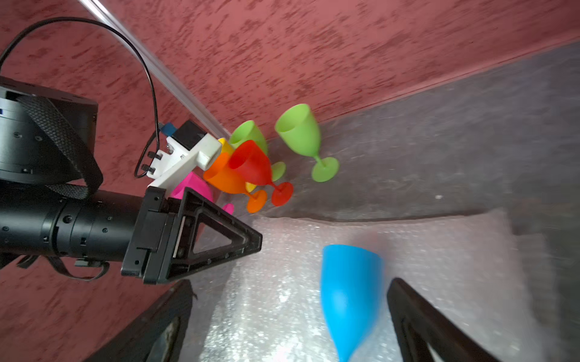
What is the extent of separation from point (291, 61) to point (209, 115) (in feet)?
1.39

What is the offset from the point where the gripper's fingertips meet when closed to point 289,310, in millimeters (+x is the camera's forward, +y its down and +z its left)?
(250, 161, -5)

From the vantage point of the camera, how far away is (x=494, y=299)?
0.21m

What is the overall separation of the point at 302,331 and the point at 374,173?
0.31 m

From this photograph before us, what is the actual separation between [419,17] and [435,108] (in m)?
0.17

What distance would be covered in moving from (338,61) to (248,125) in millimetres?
282

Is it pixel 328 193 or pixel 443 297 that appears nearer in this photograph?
pixel 443 297

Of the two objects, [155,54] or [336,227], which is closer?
[336,227]

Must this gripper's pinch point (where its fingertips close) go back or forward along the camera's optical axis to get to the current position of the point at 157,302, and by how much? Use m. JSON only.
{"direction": "back", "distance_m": 0.019}

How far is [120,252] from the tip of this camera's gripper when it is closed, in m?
0.16

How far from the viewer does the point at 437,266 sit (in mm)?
257

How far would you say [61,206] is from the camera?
6.27 inches

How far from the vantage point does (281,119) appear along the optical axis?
1.518ft

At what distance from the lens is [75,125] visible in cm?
15.2

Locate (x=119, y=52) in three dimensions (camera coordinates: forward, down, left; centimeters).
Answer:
(63.5, -36.4, 52.2)

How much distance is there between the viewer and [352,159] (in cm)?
49.5

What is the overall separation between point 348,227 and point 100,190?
340 mm

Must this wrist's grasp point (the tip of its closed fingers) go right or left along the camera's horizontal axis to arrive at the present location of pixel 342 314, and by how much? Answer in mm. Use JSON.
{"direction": "right", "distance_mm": 66}

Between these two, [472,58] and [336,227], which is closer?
[336,227]

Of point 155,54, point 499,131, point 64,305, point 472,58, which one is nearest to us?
point 499,131

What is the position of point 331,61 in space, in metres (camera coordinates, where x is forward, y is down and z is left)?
(0.524, -0.280, -0.116)

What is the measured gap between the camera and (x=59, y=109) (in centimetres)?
14.3

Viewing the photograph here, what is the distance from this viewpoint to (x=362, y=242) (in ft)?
1.10

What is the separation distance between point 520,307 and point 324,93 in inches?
21.53

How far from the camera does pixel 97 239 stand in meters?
0.16

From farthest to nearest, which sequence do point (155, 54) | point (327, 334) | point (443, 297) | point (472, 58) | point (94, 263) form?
point (155, 54), point (472, 58), point (327, 334), point (443, 297), point (94, 263)

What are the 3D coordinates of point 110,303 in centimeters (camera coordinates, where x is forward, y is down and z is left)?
(55.6, 32.2, 48.3)
